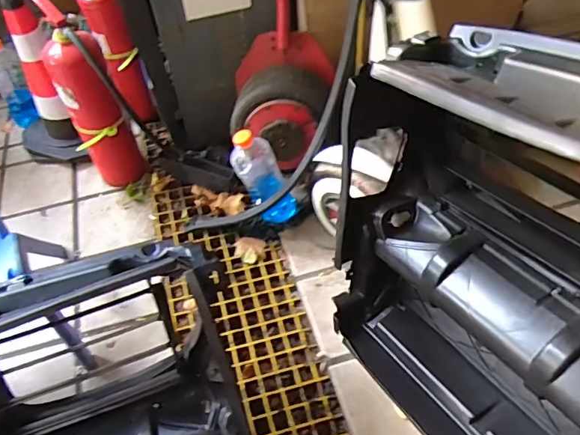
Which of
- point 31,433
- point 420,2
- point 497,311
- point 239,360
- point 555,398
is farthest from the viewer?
point 239,360

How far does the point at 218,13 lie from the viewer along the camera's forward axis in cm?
110.0

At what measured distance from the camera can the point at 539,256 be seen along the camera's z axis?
0.615m

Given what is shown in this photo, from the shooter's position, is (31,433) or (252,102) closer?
(31,433)

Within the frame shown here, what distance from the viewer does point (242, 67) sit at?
117.7cm

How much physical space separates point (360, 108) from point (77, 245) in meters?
0.954

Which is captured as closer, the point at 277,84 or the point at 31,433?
the point at 31,433

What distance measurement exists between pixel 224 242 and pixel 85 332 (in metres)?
0.395

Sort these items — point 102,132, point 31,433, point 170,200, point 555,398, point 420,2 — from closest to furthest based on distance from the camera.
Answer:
1. point 555,398
2. point 31,433
3. point 420,2
4. point 102,132
5. point 170,200

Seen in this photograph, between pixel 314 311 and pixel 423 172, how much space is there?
0.465m

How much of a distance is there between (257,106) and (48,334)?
716 mm

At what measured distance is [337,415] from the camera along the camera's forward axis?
95.4 centimetres

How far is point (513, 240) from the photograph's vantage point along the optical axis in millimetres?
641

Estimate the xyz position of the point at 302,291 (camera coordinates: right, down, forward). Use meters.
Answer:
(0.028, 0.174, 1.126)

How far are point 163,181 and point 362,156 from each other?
60.8 centimetres

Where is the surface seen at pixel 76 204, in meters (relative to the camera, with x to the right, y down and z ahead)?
(-0.595, -0.038, 1.302)

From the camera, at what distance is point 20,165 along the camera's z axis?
1408 millimetres

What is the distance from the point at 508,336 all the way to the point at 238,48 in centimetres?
91.7

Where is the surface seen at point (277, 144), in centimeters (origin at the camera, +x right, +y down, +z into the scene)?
(-3.1, -17.1, 113.0)

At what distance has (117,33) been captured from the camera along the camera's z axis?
1309 mm

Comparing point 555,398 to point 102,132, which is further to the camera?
point 102,132

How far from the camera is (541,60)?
522mm

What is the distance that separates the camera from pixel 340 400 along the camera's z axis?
97.0cm
